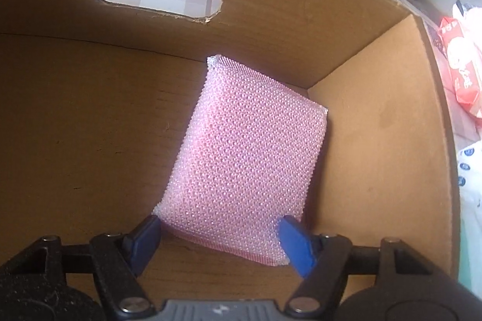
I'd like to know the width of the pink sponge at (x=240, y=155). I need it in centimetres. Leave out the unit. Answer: 8.2
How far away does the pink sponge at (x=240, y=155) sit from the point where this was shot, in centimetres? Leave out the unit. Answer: 16.1
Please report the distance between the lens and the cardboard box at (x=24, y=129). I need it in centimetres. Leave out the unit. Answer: 15.5
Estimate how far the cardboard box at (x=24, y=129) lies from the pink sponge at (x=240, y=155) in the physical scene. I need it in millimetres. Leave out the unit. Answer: 139
